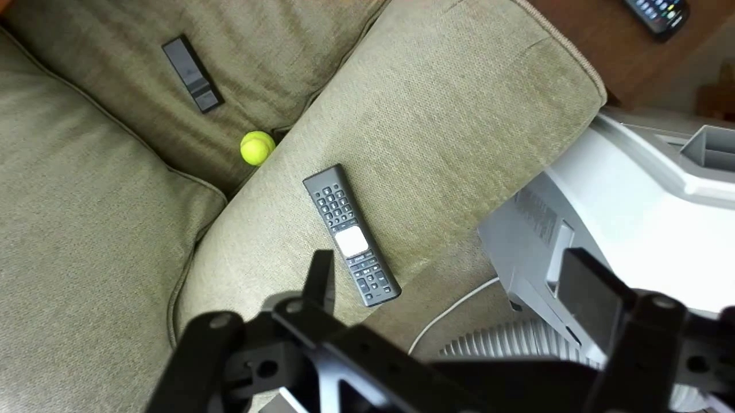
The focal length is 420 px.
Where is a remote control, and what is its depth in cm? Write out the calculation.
Location: (328, 185)
Edges: (321, 171), (384, 302)
Span in the image = √((384 − 321)² + (302 − 171)²) = 145 px
True span ≈ 18.2 cm
Distance = focal length × true span ÷ span in the image = 420 × 18.2 ÷ 145 = 52.7 cm
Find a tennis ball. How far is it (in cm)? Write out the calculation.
Location: (256, 144)
Edges: (244, 160), (266, 134)
Span in the image = √((266 − 244)² + (160 − 134)²) = 34 px
True span ≈ 5.9 cm
Distance = focal length × true span ÷ span in the image = 420 × 5.9 ÷ 34 = 72.9 cm
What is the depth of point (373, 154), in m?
0.516
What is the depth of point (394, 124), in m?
0.506
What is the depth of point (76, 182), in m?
0.581
